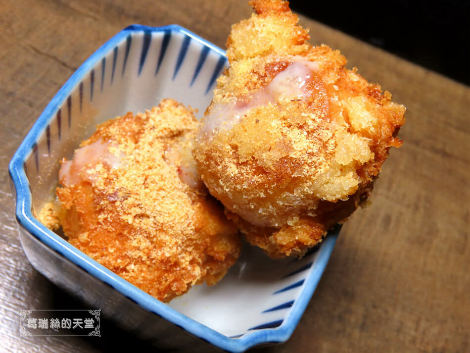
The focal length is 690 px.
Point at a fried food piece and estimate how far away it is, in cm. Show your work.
Pixel: (147, 204)
Opposite edges: (101, 124), (193, 283)
Span in the image = √((193 - 101)² + (283 - 124)²) = 184 px
Physical span ≈ 5.5 cm
Depth = focal length × physical span / span in the image = 690 × 5.5 / 184 = 20.6 cm
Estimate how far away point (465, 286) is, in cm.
26.0
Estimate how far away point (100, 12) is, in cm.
27.0
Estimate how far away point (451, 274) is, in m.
0.262
